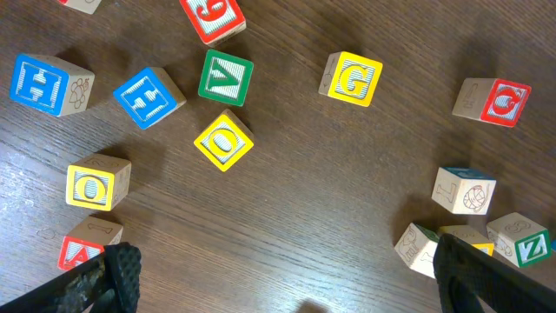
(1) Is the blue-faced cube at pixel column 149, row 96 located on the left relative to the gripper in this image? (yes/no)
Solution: yes
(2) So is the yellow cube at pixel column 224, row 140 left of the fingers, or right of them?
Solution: left
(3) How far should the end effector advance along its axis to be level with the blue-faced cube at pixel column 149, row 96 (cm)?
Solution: 10.8
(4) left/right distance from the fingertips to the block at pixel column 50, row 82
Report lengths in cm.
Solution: left by 14.0
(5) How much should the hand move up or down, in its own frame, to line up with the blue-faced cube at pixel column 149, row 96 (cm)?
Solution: up by 2.8
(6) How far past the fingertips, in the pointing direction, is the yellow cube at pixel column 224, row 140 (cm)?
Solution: 10.8
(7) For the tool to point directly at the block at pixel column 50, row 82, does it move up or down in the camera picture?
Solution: up
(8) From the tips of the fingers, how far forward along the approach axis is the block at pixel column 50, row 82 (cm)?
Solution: 10.4
